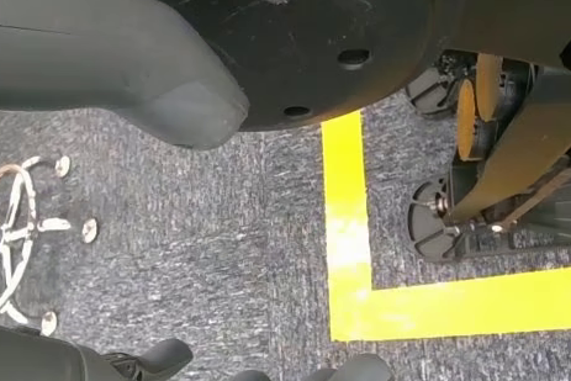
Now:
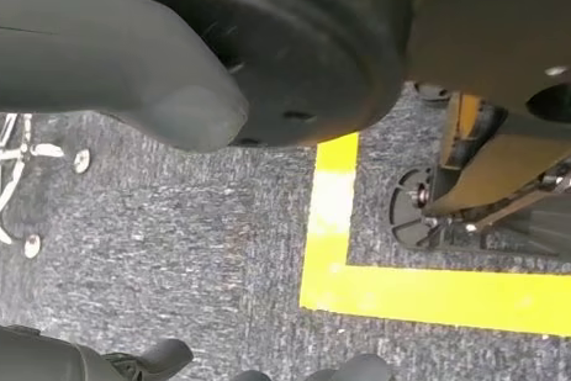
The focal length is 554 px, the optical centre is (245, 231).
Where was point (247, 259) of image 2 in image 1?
[269, 301]
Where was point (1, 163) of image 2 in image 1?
[10, 244]
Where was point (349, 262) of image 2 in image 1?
[375, 286]
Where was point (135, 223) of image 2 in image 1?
[150, 284]
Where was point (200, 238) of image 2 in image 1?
[218, 288]
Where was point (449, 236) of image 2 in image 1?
[474, 243]
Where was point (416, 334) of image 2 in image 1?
[459, 349]
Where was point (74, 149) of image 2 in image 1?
[80, 220]
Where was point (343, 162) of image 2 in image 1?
[352, 188]
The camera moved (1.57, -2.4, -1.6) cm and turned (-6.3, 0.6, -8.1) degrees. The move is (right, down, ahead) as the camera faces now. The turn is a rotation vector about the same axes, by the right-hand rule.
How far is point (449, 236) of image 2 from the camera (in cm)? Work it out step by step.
In image 1: (474, 243)
Lens distortion: small
With the camera's turn undone = (474, 243) rotated by (6.3, -0.6, 8.1) degrees = (468, 214)
Shift in y = 214 - 236 = -22 px
Pixels from centre = 214 - 231 = -17 px
Depth = (focal length × move down - pixels from centre × move ahead) / shift = (554 × (-2.4) - (-17) × (-1.6)) / (-22) = (-1329.6 - 27.2) / (-22) = -1356.8 / (-22) = 61.7 cm
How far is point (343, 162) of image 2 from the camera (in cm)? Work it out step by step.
In image 1: (352, 188)
Lens distortion: small
With the camera's turn undone = (352, 188) rotated by (6.3, -0.6, 8.1) degrees = (357, 142)
Shift in y = 142 - 162 = -20 px
Pixels from centre = 142 - 231 = -89 px
Depth = (focal length × move down - pixels from centre × move ahead) / shift = (554 × (-2.4) - (-89) × (-1.6)) / (-20) = (-1329.6 - 142.4) / (-20) = -1472 / (-20) = 73.6 cm
